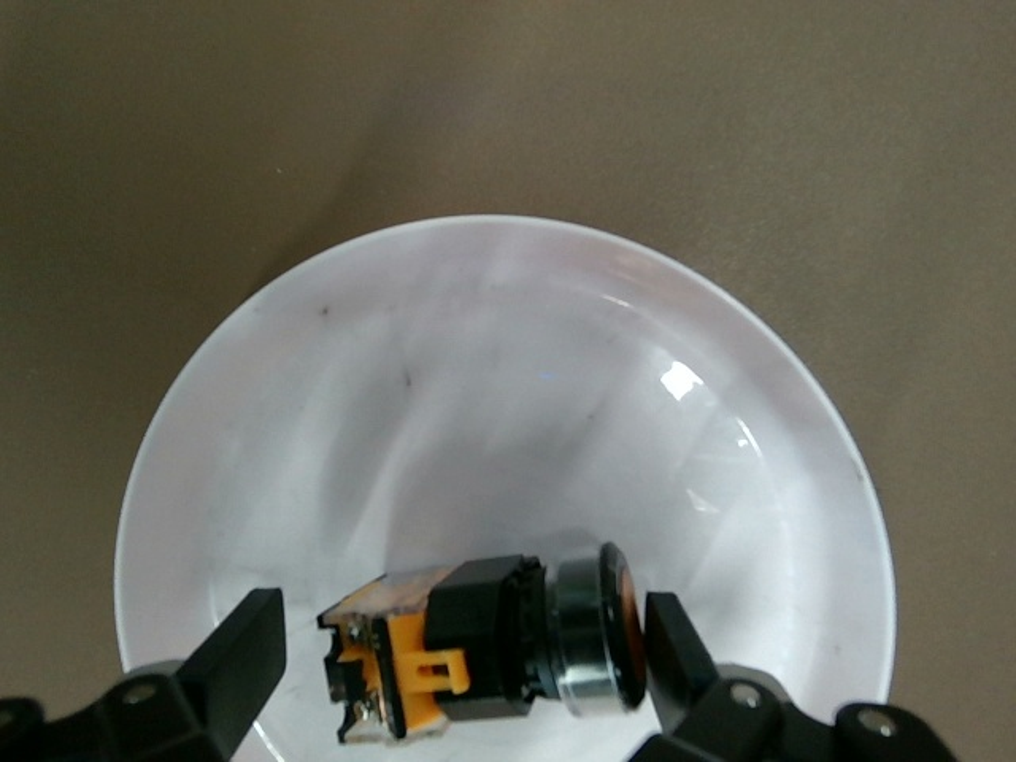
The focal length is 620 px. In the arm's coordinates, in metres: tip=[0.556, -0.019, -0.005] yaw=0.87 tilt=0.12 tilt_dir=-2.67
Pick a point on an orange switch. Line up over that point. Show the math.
Orange switch: pixel (494, 642)
Where the gripper would land: (471, 607)
Error right in the picture ≈ 0.011 m
Error up in the picture ≈ 0.007 m (measured in the arm's xy plane; from this camera angle, the point appears below the landing spot)
Picture right, in the arm's axes = (cos(yaw), sin(yaw)) = (cos(0.87), sin(0.87)) = (0.645, 0.764)
Picture up, in the arm's axes = (-sin(yaw), cos(yaw)) = (-0.764, 0.645)
Move = error right × picture right + error up × picture up = 0.011 × (0.645, 0.764) + 0.007 × (-0.764, 0.645) = (0.002, 0.013) m
Target = tip + move = (0.556, -0.019) + (0.002, 0.013) = (0.558, -0.006) m
Distance to move = √(0.002² + 0.013²) = 0.013 m
Lined up before moving (within 0.02 m)? 0.013 < 0.02, so yes
